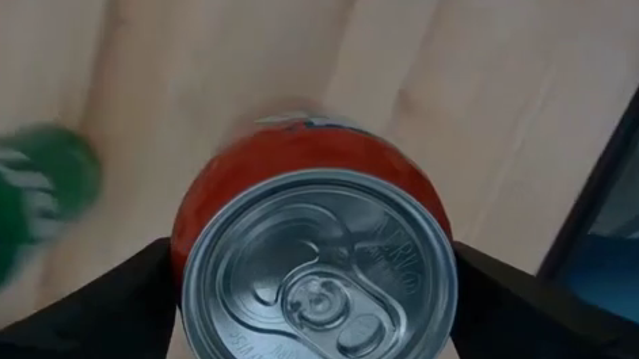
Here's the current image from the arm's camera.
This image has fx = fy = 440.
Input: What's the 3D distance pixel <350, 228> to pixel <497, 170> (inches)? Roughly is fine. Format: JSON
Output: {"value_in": 10}
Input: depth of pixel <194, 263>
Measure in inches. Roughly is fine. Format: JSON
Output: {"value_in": 3}
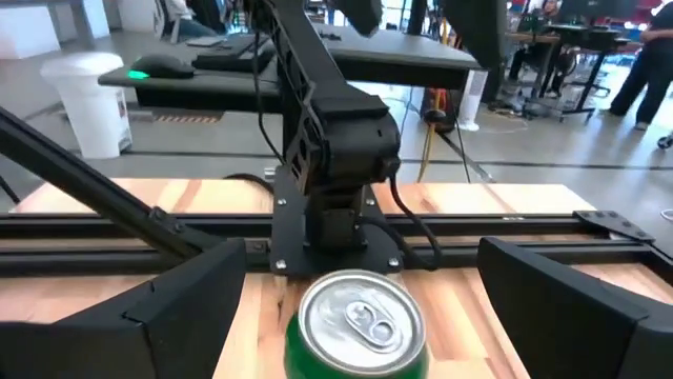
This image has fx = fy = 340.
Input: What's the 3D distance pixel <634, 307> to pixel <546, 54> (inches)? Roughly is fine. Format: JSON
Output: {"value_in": 197}
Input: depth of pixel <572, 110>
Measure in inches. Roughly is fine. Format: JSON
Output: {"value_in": 159}
